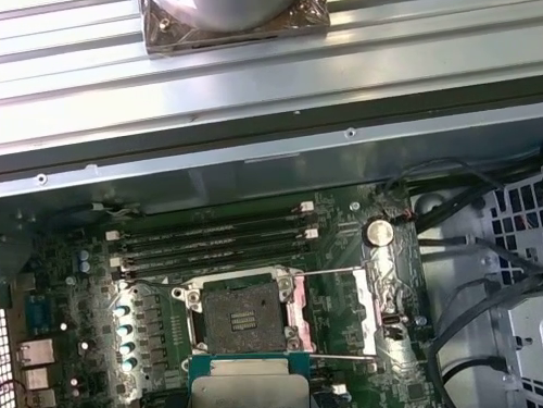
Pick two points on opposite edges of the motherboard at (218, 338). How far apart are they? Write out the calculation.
True span ≈ 30.1 cm
Edge pixels: (21, 360), (428, 316)
Span in the image = √((428 − 21)² + (360 − 316)²) = 409 px
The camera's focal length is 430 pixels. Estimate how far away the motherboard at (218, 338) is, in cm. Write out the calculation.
Distance = focal length × true span / span in the image = 430 × 30.1 / 409 = 31.6 cm
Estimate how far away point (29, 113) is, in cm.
36.9
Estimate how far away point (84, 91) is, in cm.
37.0
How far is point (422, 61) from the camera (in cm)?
36.1
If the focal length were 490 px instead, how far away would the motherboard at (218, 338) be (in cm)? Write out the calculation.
Distance = focal length × true span / span in the image = 490 × 30.1 / 409 = 36.1 cm
